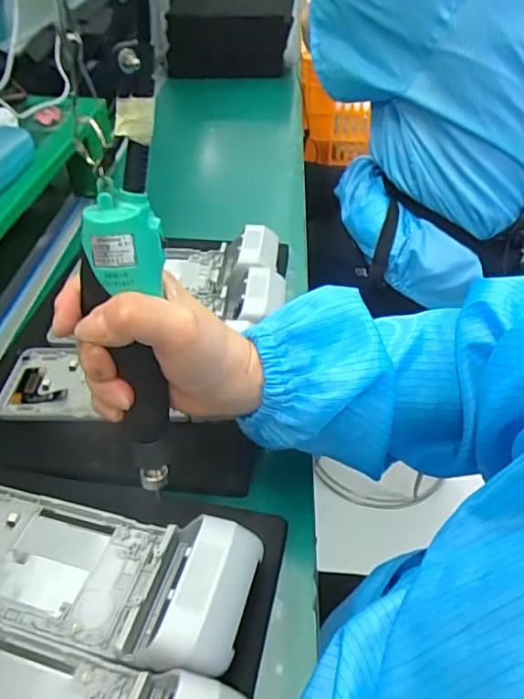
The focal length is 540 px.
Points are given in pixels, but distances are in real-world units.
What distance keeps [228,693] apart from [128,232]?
0.236m

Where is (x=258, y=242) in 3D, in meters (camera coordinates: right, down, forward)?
(-0.003, -0.111, 0.554)

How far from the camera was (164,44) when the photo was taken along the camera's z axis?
1.173 m

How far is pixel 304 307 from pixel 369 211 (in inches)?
19.63

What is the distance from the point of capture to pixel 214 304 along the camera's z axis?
54.3 cm

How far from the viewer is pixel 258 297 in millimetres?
491

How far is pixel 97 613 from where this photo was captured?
12.69 inches

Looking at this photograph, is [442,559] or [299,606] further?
[299,606]

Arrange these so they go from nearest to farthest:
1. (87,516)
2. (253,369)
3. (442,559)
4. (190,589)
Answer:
(442,559) → (190,589) → (253,369) → (87,516)

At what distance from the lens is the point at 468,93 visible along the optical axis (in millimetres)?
676

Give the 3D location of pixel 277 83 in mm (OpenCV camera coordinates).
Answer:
(35, -579, 1168)

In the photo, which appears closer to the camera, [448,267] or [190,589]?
[190,589]

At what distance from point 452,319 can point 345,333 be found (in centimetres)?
8.7

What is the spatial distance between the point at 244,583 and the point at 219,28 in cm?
116.5

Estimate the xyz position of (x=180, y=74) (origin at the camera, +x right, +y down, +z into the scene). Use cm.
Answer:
(-18.6, -62.5, 121.8)

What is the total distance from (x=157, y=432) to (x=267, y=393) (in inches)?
3.02

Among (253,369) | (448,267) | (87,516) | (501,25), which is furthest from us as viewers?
(448,267)

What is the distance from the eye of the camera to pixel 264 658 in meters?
0.321

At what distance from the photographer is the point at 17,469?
410 millimetres

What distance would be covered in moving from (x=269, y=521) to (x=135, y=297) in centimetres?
18.7

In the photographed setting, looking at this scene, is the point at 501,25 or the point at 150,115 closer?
the point at 150,115

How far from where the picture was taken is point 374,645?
0.884 ft

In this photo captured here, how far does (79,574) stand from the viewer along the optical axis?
1.119 feet
